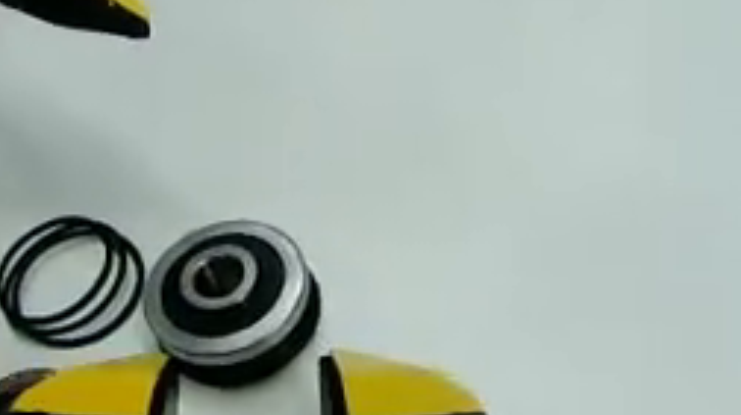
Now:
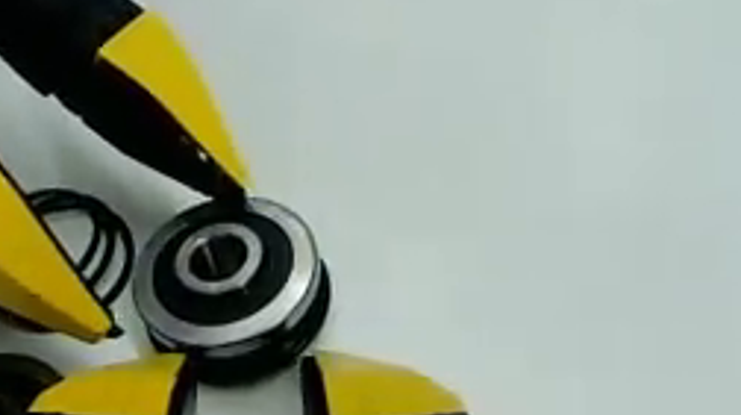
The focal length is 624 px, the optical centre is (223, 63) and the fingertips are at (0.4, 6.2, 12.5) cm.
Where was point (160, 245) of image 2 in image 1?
[166, 266]
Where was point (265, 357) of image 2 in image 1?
[260, 364]
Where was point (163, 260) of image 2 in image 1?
[169, 279]
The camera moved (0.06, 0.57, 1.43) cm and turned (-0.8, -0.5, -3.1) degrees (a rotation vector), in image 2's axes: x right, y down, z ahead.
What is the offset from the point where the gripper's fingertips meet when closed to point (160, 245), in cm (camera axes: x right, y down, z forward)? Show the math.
Same point in image 1: (166, 266)
Lens distortion: small
With the camera's turn undone = (166, 266) rotated by (0.8, 0.5, 3.1) degrees = (161, 253)
Parallax in y = 253 - 245 = 8 px, too small to triangulate
Depth by eye ≈ 13.9 cm
Right of the camera ≈ -1.5 cm
Down from the camera ≈ 4.2 cm
From the fingertips = (right, down, depth) - fingertips = (-1.5, 4.2, 13.9) - (0.4, 6.2, 12.5) = (-1.9, -2.0, 1.4) cm
Between the fingers? no
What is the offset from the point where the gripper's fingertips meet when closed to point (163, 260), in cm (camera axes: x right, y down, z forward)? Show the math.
Same point in image 1: (169, 279)
Lens distortion: small
With the camera's turn undone = (169, 279) rotated by (0.8, 0.5, 3.1) degrees = (163, 266)
Parallax in y = 266 - 260 = 6 px, too small to triangulate
Depth by eye ≈ 13.5 cm
Right of the camera ≈ -1.4 cm
Down from the camera ≈ 4.4 cm
From the fingertips = (right, down, depth) - fingertips = (-1.4, 4.4, 13.5) - (0.4, 6.2, 12.5) = (-1.8, -1.8, 1.0) cm
Between the fingers? maybe
